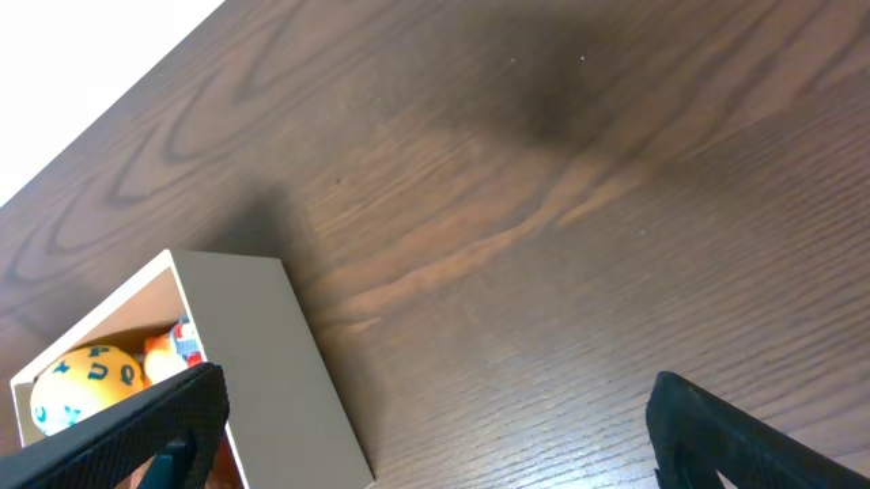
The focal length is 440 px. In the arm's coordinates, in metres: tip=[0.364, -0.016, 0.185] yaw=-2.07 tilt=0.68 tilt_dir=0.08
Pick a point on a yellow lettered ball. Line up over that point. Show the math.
Yellow lettered ball: at (91, 379)
Going straight down, the gripper lands at: (559, 336)
Error right in the picture ≈ -0.293 m
Error up in the picture ≈ -0.035 m
Picture right, in the arm's axes = (cos(yaw), sin(yaw)) = (cos(-2.07), sin(-2.07)) = (-0.479, -0.878)
Picture up, in the arm's axes = (-sin(yaw), cos(yaw)) = (0.878, -0.479)
Move = error right × picture right + error up × picture up = -0.293 × (-0.479, -0.878) + (-0.035) × (0.878, -0.479) = (0.110, 0.274) m
New position = tip + move = (0.364, -0.016) + (0.110, 0.274) = (0.474, 0.258) m
Length of the move = √(0.110² + 0.274²) = 0.295 m
Lined up to begin with (within 0.02 m)? 0.295 ≥ 0.02, so no
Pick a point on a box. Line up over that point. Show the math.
Box: at (294, 446)
Going straight down, the gripper lands at: (559, 336)
Error right in the picture ≈ -0.146 m
Error up in the picture ≈ -0.066 m
Picture right, in the arm's axes = (cos(yaw), sin(yaw)) = (cos(-2.07), sin(-2.07)) = (-0.479, -0.878)
Picture up, in the arm's axes = (-sin(yaw), cos(yaw)) = (0.878, -0.479)
Move = error right × picture right + error up × picture up = -0.146 × (-0.479, -0.878) + (-0.066) × (0.878, -0.479) = (0.012, 0.160) m
New position = tip + move = (0.364, -0.016) + (0.012, 0.160) = (0.376, 0.144) m
Length of the move = √(0.012² + 0.160²) = 0.160 m
Lined up to begin with (within 0.02 m)? 0.160 ≥ 0.02, so no
